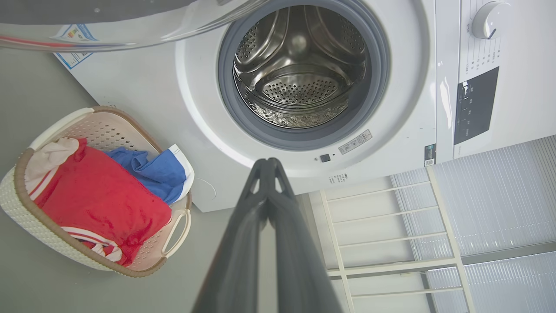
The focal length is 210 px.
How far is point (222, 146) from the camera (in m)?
0.542
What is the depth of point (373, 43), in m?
0.382
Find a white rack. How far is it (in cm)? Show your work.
Pixel: (441, 262)
Opposite edges: (338, 264), (455, 239)
Size in pixels = √((455 - 338)² + (264 - 239)²) = 120 px
Real size ≈ 93.1 cm
Depth = focal length · real size / size in pixels = 210 · 93.1 / 120 = 162.9 cm
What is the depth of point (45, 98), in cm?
41.7
